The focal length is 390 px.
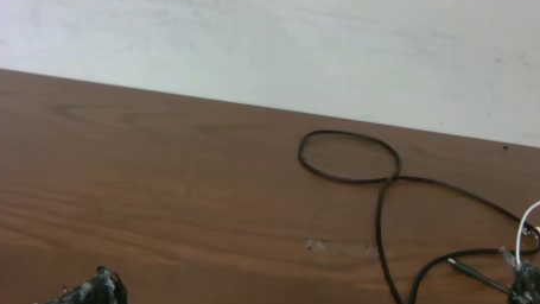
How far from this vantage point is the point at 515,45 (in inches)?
21.01

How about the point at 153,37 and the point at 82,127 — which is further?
the point at 153,37

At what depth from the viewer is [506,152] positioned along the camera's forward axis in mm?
570

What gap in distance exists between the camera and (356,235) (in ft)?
1.21

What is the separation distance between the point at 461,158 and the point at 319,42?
26.8cm

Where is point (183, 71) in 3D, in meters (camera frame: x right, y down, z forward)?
(-0.131, -0.123, 0.615)

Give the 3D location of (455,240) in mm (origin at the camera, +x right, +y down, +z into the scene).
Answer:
(190, 91, 374)

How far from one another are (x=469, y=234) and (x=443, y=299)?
0.361 ft

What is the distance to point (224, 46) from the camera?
1.929 ft

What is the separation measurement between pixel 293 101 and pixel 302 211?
0.866 ft

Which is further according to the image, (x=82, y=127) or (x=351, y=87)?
(x=351, y=87)

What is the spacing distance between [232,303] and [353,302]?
0.10m

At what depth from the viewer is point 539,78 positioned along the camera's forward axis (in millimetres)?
551

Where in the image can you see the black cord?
(380, 226)

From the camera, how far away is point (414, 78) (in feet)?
1.89

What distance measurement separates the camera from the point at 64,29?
606 mm

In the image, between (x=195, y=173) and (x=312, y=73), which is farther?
(x=312, y=73)

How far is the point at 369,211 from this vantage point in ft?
1.32
